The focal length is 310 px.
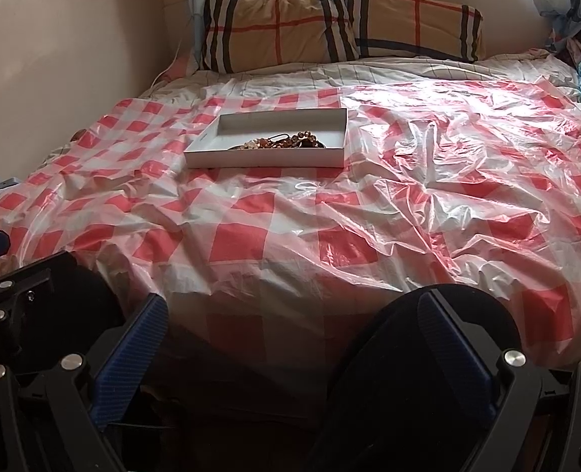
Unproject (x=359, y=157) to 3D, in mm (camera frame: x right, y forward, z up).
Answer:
(110, 472, 124)

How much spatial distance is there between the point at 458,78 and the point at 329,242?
2.879ft

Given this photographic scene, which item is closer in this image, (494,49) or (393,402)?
(393,402)

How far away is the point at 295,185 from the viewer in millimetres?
450

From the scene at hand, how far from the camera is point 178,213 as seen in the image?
15.47 inches

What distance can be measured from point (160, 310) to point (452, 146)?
0.501 meters

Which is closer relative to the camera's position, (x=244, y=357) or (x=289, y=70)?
(x=244, y=357)

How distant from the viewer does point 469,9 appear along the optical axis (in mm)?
870

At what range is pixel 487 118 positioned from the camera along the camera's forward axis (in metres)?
0.547

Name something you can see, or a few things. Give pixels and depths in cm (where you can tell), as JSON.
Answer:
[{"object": "shallow white tray", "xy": [212, 158], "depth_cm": 52.6}, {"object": "red-and-white checked plastic sheet", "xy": [391, 225], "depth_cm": 32.0}, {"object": "pale board", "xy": [15, 75]}]

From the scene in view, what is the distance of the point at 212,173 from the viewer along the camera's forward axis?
527 mm

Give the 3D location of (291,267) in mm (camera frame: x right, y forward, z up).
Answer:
(1, 290, -30)

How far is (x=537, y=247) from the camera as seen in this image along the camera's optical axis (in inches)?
9.77

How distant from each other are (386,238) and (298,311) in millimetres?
118

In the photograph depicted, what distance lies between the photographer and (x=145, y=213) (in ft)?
1.335

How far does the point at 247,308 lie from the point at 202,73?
1.174 metres

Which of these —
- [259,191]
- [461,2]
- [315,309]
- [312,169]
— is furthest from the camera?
[461,2]

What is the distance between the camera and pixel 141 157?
59.4 cm
